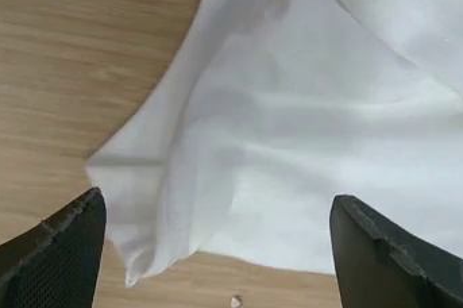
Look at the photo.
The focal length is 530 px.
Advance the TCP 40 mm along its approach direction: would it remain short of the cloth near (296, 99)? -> yep
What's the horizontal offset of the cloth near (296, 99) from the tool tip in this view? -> right: 2.8 cm
